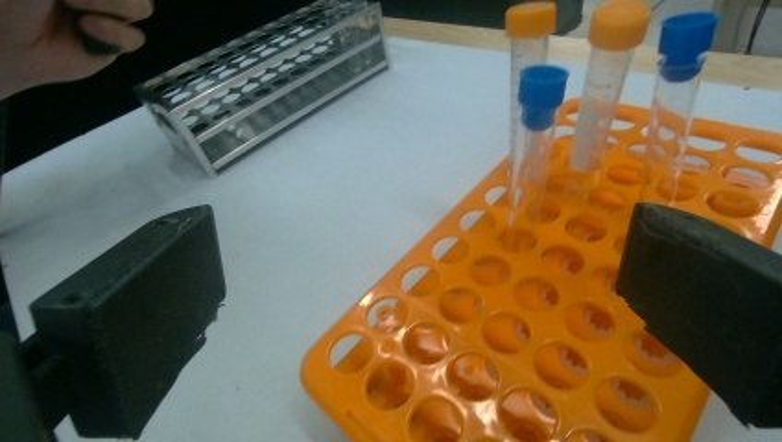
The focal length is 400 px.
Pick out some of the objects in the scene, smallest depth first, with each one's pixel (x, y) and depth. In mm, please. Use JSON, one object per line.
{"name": "test tube with blue cap", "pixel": [541, 93], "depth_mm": 137}
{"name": "test tube with blue cap", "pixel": [685, 41], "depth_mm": 137}
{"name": "test tube with orange cap", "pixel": [616, 28], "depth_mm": 152}
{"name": "test tube with orange cap", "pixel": [528, 26], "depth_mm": 171}
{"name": "metal test tube rack", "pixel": [213, 107], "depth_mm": 351}

